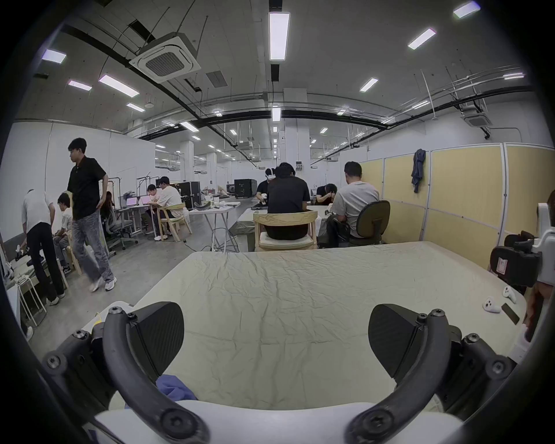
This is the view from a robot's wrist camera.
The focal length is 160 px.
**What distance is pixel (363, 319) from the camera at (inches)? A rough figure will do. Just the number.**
18

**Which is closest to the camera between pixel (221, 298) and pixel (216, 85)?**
pixel (221, 298)

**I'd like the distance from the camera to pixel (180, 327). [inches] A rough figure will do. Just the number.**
3

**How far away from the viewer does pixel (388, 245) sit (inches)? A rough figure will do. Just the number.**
42

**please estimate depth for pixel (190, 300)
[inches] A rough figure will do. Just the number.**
23

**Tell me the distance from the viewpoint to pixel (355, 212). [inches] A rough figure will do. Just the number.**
58

